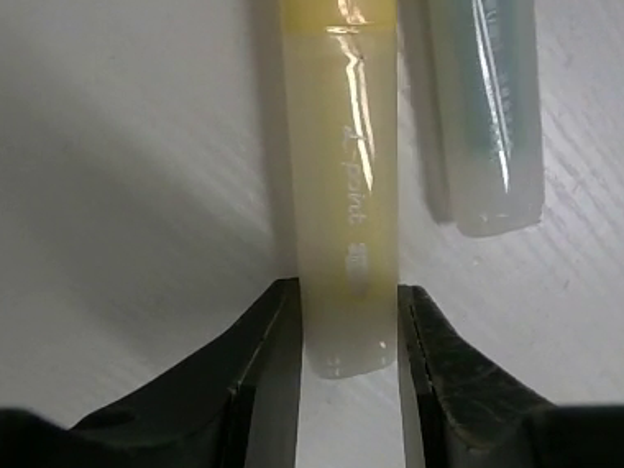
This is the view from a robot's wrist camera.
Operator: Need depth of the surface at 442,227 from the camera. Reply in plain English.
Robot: The surface at 442,227 is at a depth of 6.2 inches.
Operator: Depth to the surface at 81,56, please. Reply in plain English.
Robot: From where the picture was taken, the surface at 81,56 is about 5.2 inches away.
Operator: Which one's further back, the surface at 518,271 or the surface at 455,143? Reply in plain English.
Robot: Measured from the camera, the farther of the surface at 518,271 and the surface at 455,143 is the surface at 518,271.
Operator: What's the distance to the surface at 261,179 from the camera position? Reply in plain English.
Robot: The estimated depth of the surface at 261,179 from the camera is 5.7 inches.
